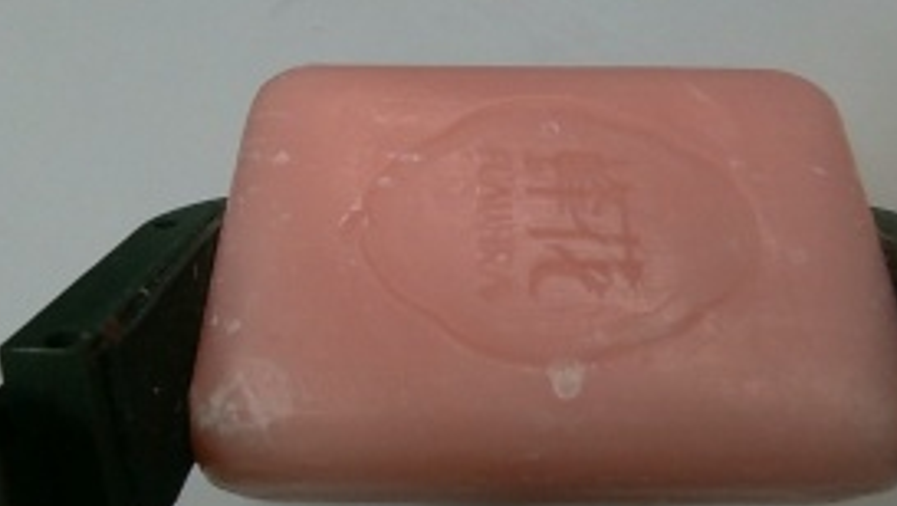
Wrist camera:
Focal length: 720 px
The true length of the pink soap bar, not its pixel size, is 7.2 cm.
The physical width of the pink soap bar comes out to 5.0 cm.
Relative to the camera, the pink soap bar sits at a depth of 7.3 cm.
